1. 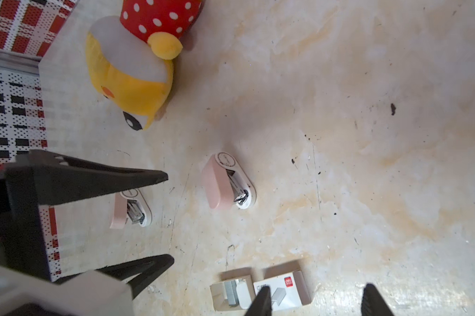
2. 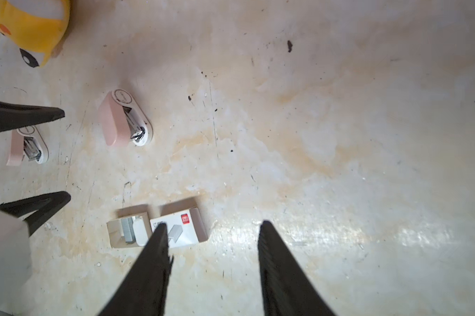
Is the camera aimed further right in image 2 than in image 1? Yes
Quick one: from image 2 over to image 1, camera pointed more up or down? Up
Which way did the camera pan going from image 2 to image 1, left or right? Left
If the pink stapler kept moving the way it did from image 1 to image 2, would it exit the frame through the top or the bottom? The top
